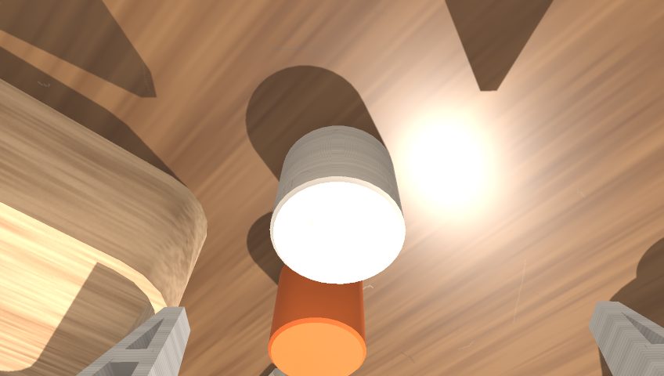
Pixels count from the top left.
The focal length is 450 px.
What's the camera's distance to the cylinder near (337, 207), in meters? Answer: The camera is 0.125m from the cylinder near (337, 207).
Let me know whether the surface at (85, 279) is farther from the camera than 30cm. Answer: No
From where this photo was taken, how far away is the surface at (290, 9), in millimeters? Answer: Roughly 130mm.
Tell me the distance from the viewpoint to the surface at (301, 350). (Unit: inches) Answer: About 6.1in from the camera.
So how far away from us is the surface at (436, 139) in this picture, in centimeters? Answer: The camera is 15.2cm from the surface at (436, 139).
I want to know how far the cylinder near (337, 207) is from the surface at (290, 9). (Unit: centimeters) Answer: Roughly 5.8cm.
